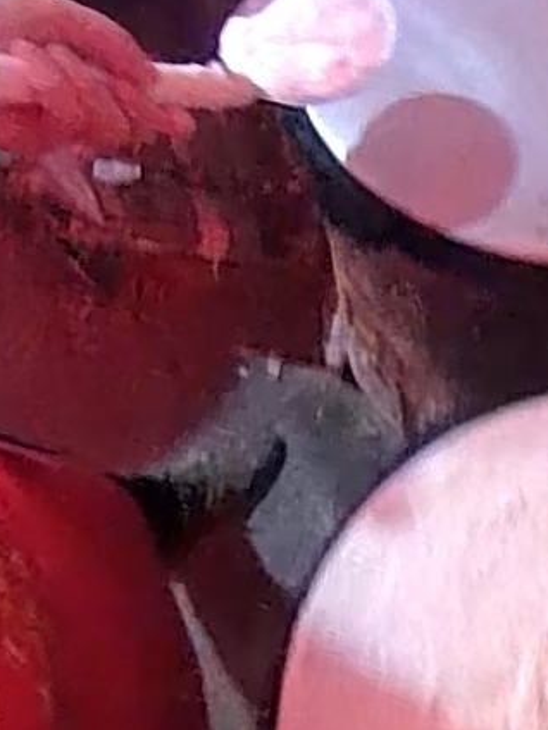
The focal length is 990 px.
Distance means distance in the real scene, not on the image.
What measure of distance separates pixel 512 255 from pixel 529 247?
0.012 metres

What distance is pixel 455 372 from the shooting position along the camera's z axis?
81.4cm

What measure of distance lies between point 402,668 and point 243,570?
814mm

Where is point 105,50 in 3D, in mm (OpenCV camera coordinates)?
(-75, -139, 428)

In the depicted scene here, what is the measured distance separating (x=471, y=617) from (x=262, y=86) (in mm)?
302

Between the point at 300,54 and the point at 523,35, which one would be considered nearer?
the point at 300,54

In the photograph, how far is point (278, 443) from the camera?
1.376 m

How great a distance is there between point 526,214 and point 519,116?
0.072 m

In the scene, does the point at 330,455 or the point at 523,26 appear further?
the point at 330,455

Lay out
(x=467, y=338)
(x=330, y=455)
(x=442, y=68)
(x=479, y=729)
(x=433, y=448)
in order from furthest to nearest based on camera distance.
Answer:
1. (x=330, y=455)
2. (x=467, y=338)
3. (x=442, y=68)
4. (x=433, y=448)
5. (x=479, y=729)

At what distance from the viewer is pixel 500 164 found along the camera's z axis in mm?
613

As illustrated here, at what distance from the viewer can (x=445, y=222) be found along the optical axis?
60.9 centimetres

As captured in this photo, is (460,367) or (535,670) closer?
(535,670)

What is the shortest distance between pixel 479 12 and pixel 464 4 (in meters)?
0.014

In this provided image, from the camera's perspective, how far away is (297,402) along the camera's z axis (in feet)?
4.565

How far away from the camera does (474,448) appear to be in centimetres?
55.5

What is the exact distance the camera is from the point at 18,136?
0.424 metres

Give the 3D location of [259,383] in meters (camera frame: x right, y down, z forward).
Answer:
(-0.020, 0.023, 1.394)

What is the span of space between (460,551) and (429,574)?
2.0cm

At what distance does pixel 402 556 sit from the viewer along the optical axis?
0.544 metres

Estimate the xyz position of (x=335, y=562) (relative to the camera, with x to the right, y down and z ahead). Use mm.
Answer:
(33, 104, 548)

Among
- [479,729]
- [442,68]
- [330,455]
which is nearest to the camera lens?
[479,729]

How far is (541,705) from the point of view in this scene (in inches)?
19.88
